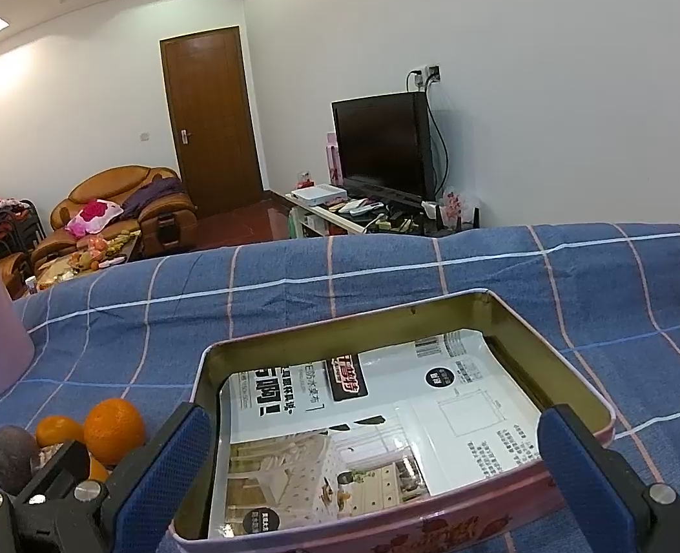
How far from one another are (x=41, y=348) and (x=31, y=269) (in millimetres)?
3213

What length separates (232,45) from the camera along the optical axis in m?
3.805

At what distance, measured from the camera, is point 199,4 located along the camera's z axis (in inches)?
136.43

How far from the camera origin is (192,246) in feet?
10.586

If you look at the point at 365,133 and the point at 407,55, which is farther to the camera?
the point at 365,133

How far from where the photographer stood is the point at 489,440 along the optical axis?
19.9 centimetres

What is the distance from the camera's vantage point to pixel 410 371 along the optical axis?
26.9 centimetres

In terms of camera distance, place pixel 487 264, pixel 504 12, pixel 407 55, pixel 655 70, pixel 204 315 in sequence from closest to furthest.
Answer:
1. pixel 487 264
2. pixel 204 315
3. pixel 655 70
4. pixel 504 12
5. pixel 407 55

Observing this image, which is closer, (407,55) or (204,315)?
(204,315)

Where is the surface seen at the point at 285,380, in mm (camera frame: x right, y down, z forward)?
(-39, 72, 271)

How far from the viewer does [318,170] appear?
2958 mm

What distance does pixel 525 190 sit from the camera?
125.3 cm

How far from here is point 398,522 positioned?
13.0cm

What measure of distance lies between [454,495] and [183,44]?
4.670 m

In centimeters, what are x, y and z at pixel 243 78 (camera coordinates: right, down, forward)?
(-112.2, -222.4, 398.5)

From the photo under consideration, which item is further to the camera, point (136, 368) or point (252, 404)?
point (136, 368)

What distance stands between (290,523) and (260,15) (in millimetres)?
4145

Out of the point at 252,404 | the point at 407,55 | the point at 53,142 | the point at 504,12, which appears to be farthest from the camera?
the point at 53,142

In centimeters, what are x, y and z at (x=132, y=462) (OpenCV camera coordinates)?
(-4.9, 4.2, 7.6)

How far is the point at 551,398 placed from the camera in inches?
7.78

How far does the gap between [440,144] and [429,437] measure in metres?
1.554

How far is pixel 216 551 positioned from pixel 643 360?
0.297 m

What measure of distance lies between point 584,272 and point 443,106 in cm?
141.7
